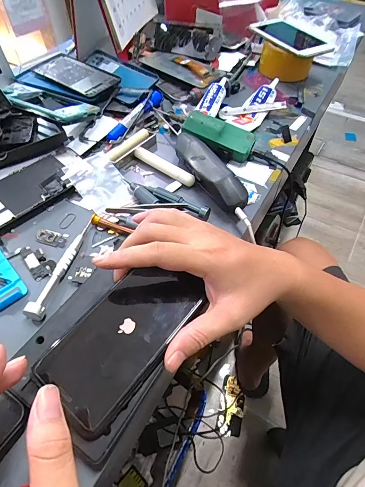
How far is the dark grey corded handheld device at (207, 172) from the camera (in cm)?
38.7
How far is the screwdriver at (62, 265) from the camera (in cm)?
31.5
